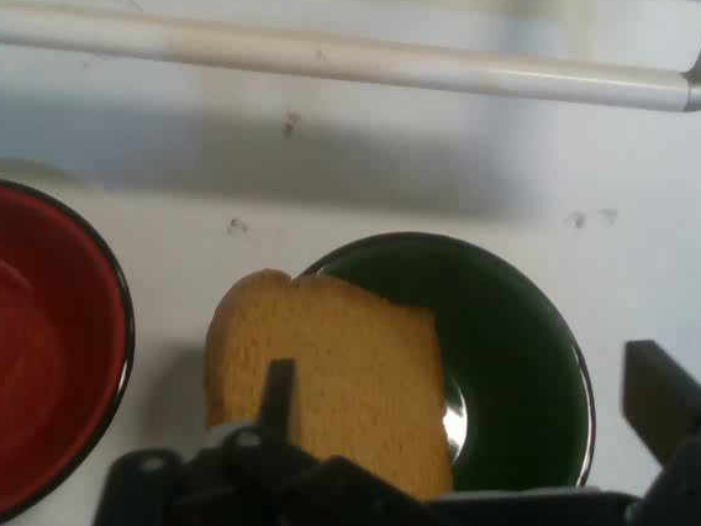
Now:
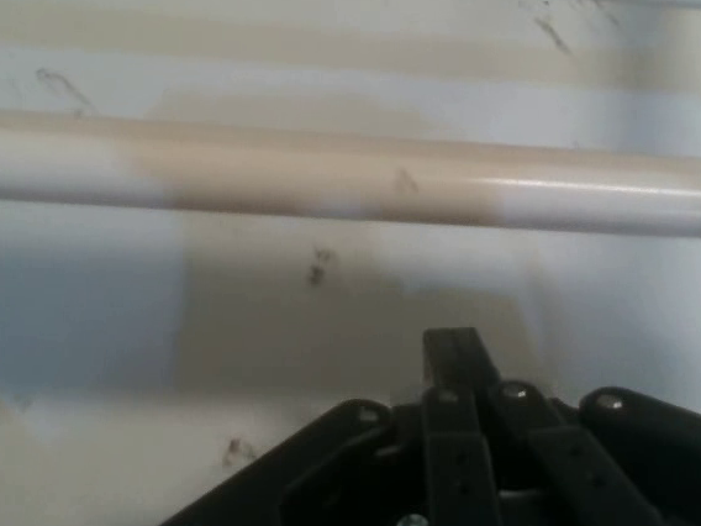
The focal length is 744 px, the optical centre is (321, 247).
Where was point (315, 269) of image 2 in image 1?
[287, 125]
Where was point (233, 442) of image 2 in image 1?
[233, 220]
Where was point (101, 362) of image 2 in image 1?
[154, 172]
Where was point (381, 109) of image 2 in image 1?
[338, 23]
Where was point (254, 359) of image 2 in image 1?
[246, 177]
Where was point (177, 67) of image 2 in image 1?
out of view
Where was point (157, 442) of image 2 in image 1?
[187, 218]
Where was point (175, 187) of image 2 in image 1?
[208, 52]
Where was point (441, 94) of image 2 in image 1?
[380, 15]
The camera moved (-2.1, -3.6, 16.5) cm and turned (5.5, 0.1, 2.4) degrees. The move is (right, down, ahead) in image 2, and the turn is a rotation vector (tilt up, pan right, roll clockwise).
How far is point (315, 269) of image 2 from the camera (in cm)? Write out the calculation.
Match in image 1: (287, 125)
Lens distortion: small
With the camera's turn undone = (287, 125) rotated by (-5.5, -0.1, -2.4) degrees = (283, 199)
Parallax in y = 199 - 269 = -70 px
Pixels from centre = 199 - 247 = -48 px
Depth = (focal length × move down - pixels from centre × move ahead) / parallax = (744 × (-3.6) - (-48) × 16.5) / (-70) = (-2678.4 - (-792)) / (-70) = -1886.4 / (-70) = 26.9 cm
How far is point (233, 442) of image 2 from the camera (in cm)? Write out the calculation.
Match in image 1: (233, 220)
Lens distortion: small
With the camera's turn undone = (233, 220) rotated by (-5.5, -0.1, -2.4) degrees = (232, 295)
Parallax in y = 295 - 442 = -147 px
Pixels from centre = 295 - 247 = 48 px
Depth = (focal length × move down - pixels from centre × move ahead) / parallax = (744 × (-3.6) - 48 × 16.5) / (-147) = (-2678.4 - 792) / (-147) = -3470.4 / (-147) = 23.6 cm
